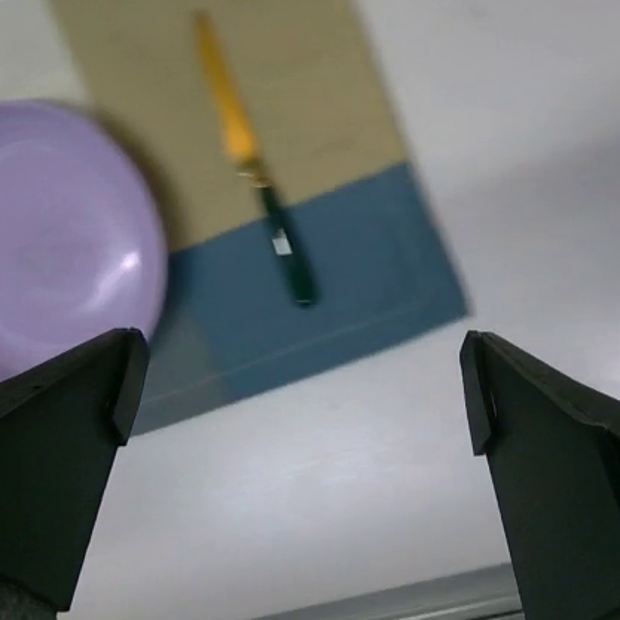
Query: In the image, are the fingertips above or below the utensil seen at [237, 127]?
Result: The fingertips appear below the utensil seen at [237, 127] in the image.
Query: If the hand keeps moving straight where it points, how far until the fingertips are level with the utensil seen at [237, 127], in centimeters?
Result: 22.5cm in the pointing direction.
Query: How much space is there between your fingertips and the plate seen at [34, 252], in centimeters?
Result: It's 32.6cm.
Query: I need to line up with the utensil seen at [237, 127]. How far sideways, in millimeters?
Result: From here, 51mm to the left.
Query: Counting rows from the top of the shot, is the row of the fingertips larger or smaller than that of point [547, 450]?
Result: The row number is smaller for the fingertips.
